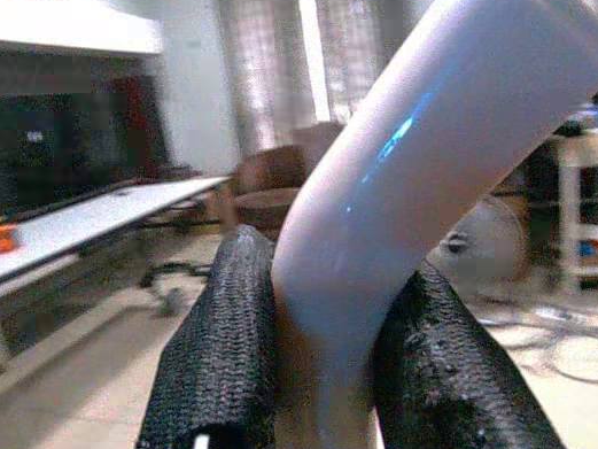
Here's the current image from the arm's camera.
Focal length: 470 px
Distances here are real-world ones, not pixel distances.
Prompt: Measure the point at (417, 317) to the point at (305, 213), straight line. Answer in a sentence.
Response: The distance is about 2 centimeters.

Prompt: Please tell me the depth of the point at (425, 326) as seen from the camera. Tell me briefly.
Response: Somewhere near 7 centimeters.

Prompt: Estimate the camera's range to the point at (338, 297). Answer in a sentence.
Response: The depth is 7 centimeters.

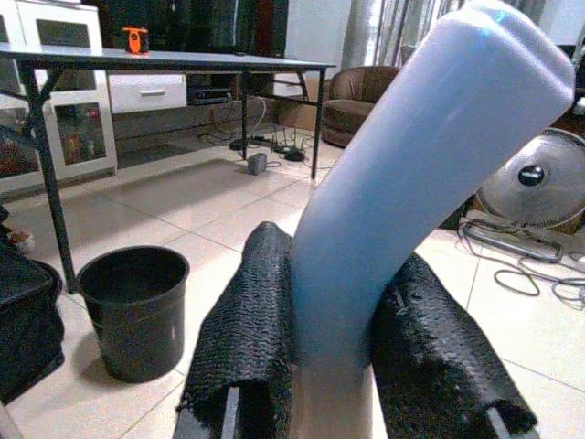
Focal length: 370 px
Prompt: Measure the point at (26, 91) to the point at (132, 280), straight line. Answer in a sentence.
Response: The distance is about 50 centimeters.

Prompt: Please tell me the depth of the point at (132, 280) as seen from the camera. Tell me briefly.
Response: Somewhere near 91 centimeters.

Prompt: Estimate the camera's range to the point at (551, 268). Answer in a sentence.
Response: The depth is 143 centimeters.

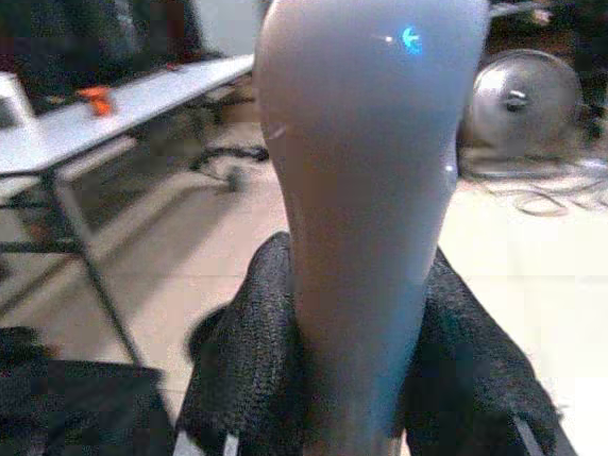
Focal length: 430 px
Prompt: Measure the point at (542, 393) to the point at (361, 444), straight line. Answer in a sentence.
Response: The distance is about 3 centimeters.

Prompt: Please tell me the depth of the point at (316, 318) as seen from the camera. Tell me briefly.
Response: Somewhere near 6 centimeters.

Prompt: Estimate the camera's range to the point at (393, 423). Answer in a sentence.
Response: The depth is 7 centimeters.

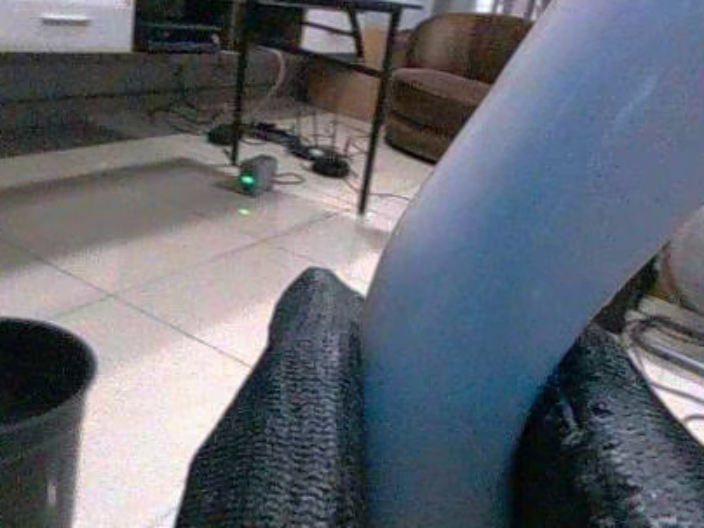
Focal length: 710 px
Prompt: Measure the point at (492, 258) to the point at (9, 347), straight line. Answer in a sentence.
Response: The distance is about 93 centimeters.

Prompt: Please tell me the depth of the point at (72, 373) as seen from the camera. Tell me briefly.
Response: Somewhere near 87 centimeters.

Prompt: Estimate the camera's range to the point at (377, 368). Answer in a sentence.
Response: The depth is 7 centimeters.

